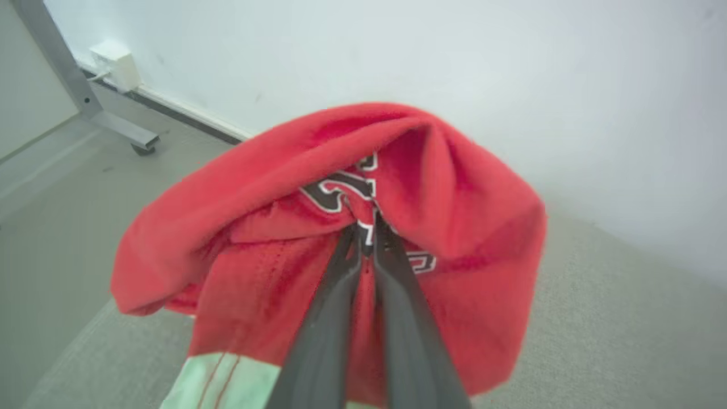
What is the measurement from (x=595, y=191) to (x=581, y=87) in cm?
19.6

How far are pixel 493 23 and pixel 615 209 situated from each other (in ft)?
1.296

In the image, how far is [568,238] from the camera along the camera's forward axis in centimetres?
35.1

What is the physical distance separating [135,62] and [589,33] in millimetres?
808

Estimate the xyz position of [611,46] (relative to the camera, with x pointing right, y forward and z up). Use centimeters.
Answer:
(31.6, 32.4, 21.6)

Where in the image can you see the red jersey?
[272, 188]

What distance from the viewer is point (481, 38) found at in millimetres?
362

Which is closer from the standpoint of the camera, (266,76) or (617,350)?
(617,350)

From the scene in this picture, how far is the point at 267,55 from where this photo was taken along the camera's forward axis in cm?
46.4

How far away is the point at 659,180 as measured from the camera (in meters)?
0.416

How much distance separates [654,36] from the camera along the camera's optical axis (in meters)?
0.303

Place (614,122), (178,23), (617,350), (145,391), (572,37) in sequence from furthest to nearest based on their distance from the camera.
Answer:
(178,23) → (614,122) → (572,37) → (617,350) → (145,391)

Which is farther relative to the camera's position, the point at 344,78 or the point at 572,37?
the point at 344,78

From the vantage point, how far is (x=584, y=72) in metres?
0.351

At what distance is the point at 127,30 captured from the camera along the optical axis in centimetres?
50.8

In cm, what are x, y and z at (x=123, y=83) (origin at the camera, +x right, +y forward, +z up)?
(-52.4, 57.4, 29.4)

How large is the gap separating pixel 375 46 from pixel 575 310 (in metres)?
0.430

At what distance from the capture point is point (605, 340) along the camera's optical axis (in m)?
0.262
